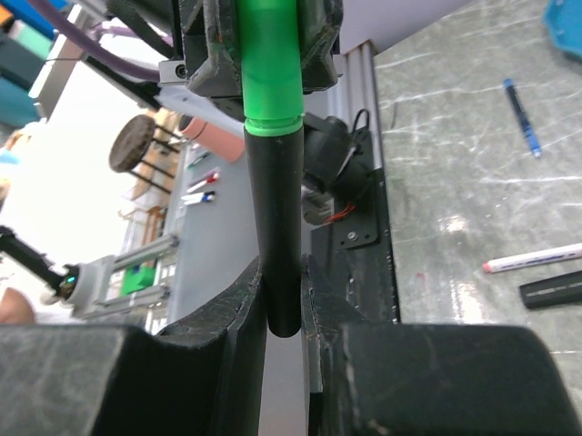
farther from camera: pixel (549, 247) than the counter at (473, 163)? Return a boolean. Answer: False
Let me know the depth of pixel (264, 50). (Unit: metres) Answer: 0.078 m
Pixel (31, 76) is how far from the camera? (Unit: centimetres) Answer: 206.0 cm
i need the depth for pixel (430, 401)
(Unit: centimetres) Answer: 2.9 cm
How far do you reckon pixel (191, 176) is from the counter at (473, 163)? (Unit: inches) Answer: 25.9 in
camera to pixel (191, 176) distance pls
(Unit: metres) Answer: 0.889 m
